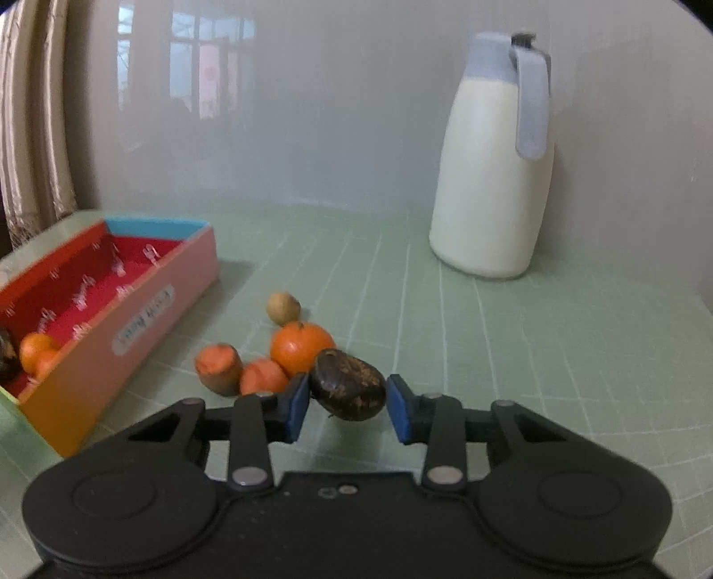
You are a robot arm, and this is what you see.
The z-distance from the camera to the surface at 442,228 is 360 millimetres.
The small tan fruit at pixel 282,307 lies at roughly 256 millimetres from the camera.
Relative to the camera, the box at pixel 147,307 sits at a depth of 216 millimetres.
The camera sees the table at pixel 557,356 at a depth of 245 millimetres.
From the camera's viewpoint, the closer of the dark brown fruit at pixel 349,384 and the whole tangerine at pixel 301,346 is the dark brown fruit.
From the viewpoint of this photo, the surface at 467,341 is 263 millimetres away.
In this image, the depth of the surface at 308,356 is roughly 199 millimetres.
